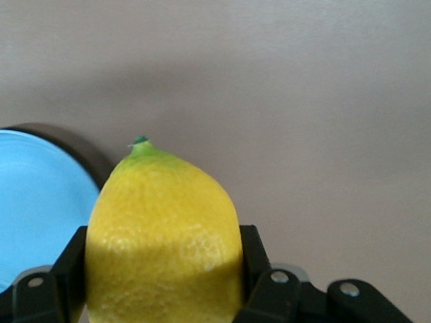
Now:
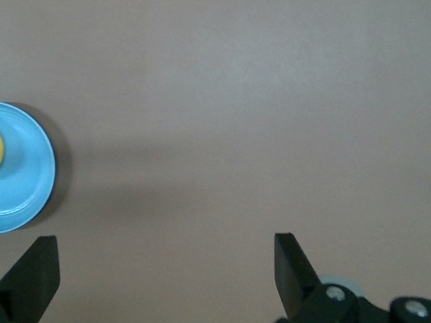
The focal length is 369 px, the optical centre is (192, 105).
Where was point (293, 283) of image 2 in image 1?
on the gripper
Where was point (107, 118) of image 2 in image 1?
[177, 133]
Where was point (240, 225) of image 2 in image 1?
[404, 276]
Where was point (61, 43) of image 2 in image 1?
[85, 21]
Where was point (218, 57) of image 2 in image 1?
[356, 12]
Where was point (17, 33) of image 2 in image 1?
[14, 15]
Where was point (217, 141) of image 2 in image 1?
[361, 152]
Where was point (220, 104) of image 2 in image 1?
[363, 93]
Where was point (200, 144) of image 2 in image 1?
[333, 161]
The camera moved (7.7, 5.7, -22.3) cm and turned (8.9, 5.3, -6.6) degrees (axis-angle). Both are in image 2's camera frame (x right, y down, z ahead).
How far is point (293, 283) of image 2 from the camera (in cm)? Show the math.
In image 1: it moves with the camera, so can't triangulate
Depth ≈ 12.0 cm
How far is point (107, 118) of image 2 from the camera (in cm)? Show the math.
In image 1: (177, 133)
Lens distortion: small
With the camera's turn undone = (177, 133) rotated by (-8.9, -5.3, 6.6) degrees = (135, 188)
Disparity in y = 188 − 118 = 70 px
Pixels from centre = 188 − 105 = 83 px
Depth = (focal length × move down − pixels from centre × move ahead) / disparity = (369 × 5.7 − 83 × (-22.3)) / 70 = (2103.3 − (-1850.9)) / 70 = 3954.2 / 70 = 56.5 cm
